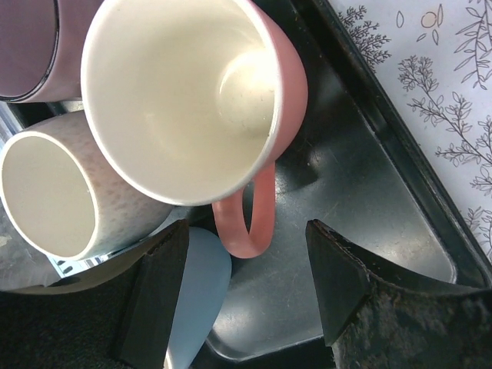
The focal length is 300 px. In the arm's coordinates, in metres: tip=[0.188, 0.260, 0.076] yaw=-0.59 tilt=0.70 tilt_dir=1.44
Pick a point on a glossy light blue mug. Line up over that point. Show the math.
Glossy light blue mug: pixel (207, 267)
Going straight down, the gripper lands at: (247, 225)
Error right in the image ≈ -0.042 m
Error up in the image ≈ -0.047 m
Image right, in the arm's axes = (cos(yaw), sin(yaw)) = (cos(-0.59), sin(-0.59)) = (0.831, -0.556)
Image up, in the arm's axes = (-sin(yaw), cos(yaw)) = (0.556, 0.831)
Move = error right · image right + error up · image up = -0.042 · (0.831, -0.556) + (-0.047) · (0.556, 0.831) = (-0.061, -0.016) m
Target = tip + move = (0.188, 0.260) + (-0.061, -0.016) = (0.127, 0.244) m
Distance to move = √((-0.061)² + (-0.016)²) = 0.063 m
Lined up before the move (within 0.02 m)? 0.063 ≥ 0.02, so no
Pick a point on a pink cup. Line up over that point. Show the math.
Pink cup: pixel (43, 32)
Going straight down, the gripper lands at: (247, 225)
Error right in the image ≈ -0.153 m
Error up in the image ≈ 0.107 m
Image right, in the arm's axes = (cos(yaw), sin(yaw)) = (cos(-0.59), sin(-0.59)) = (0.831, -0.556)
Image up, in the arm's axes = (-sin(yaw), cos(yaw)) = (0.556, 0.831)
Move = error right · image right + error up · image up = -0.153 · (0.831, -0.556) + 0.107 · (0.556, 0.831) = (-0.068, 0.174) m
Target = tip + move = (0.188, 0.260) + (-0.068, 0.174) = (0.120, 0.434) m
Distance to move = √((-0.068)² + 0.174²) = 0.187 m
Lined up before the move (within 0.02 m)? 0.187 ≥ 0.02, so no
